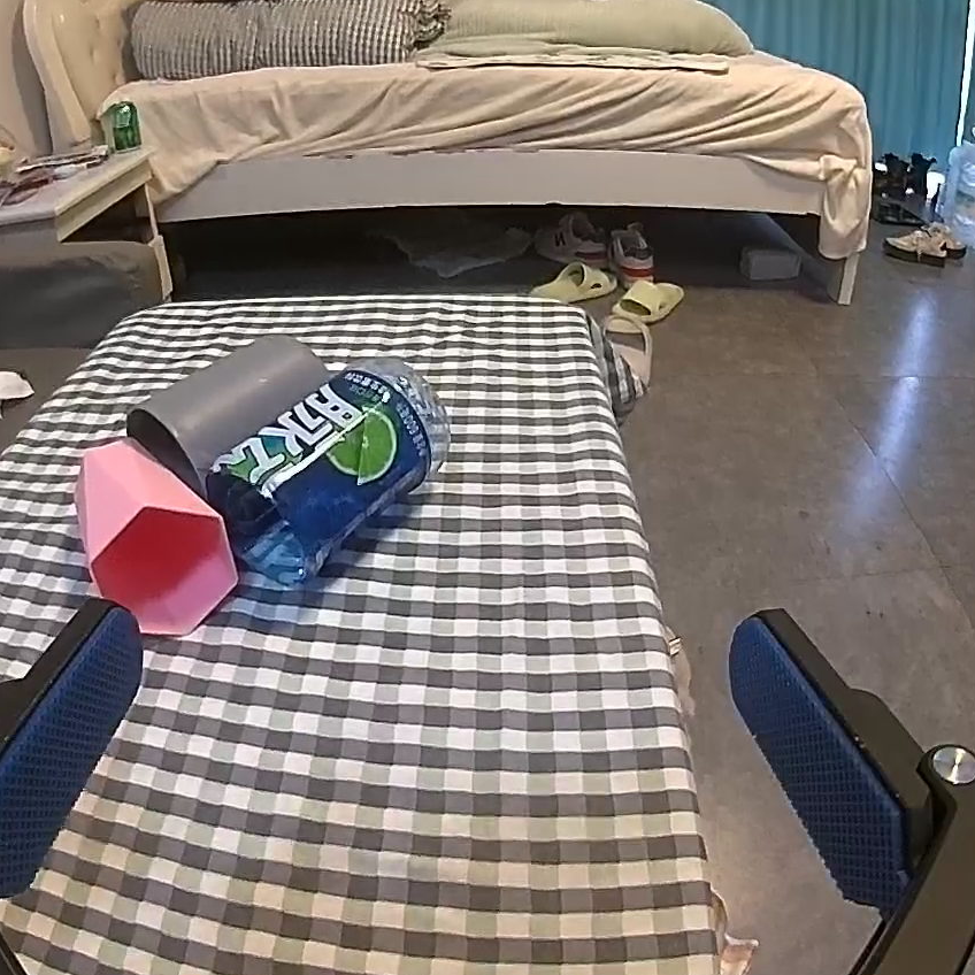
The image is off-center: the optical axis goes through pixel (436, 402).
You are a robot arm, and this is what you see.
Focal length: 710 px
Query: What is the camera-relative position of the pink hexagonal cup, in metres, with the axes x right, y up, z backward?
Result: (-0.117, -0.065, -0.280)
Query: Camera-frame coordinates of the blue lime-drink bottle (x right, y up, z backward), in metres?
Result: (-0.035, -0.017, -0.316)
